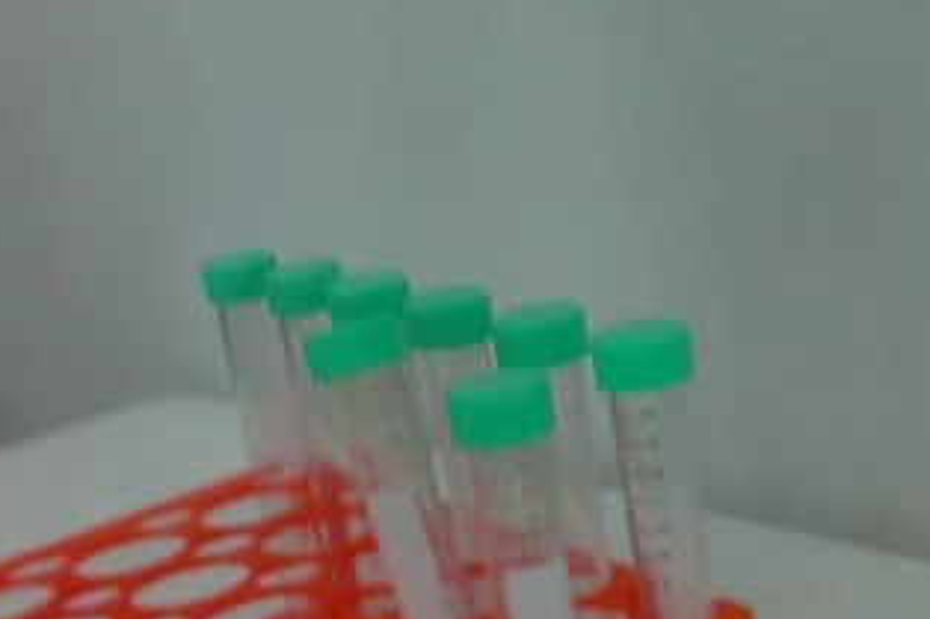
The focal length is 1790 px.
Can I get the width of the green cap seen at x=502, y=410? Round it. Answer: I'd estimate 0.02 m.
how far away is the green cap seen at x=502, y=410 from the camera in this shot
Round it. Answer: 0.34 m from the camera.
